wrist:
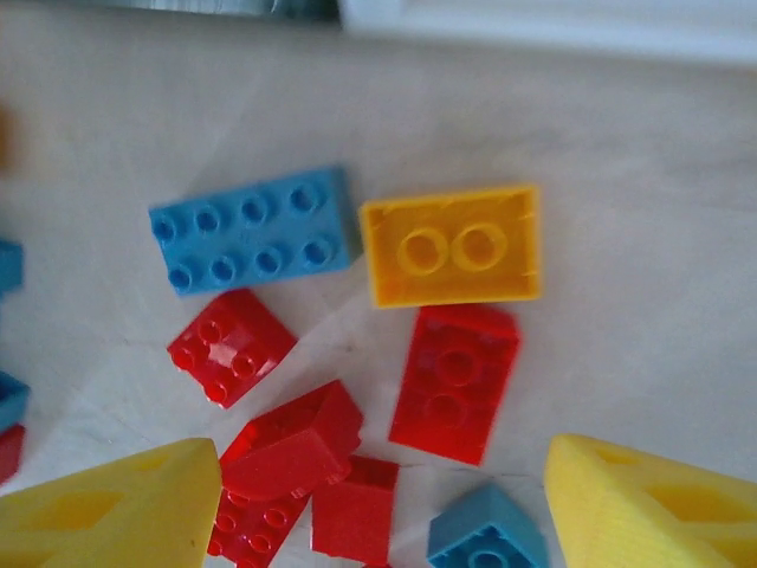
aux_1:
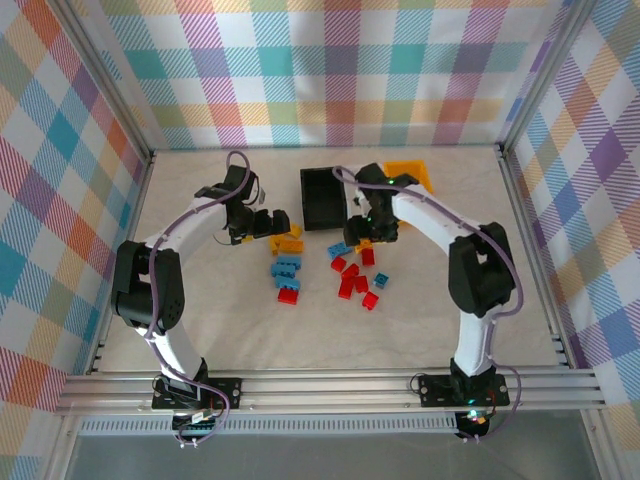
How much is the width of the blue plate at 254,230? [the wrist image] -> The blue plate at 254,230 is roughly 0.030 m across.
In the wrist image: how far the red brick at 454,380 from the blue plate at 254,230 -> The direct distance between the red brick at 454,380 and the blue plate at 254,230 works out to 0.077 m.
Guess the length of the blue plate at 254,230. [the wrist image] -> Physically, the blue plate at 254,230 is about 0.065 m in length.
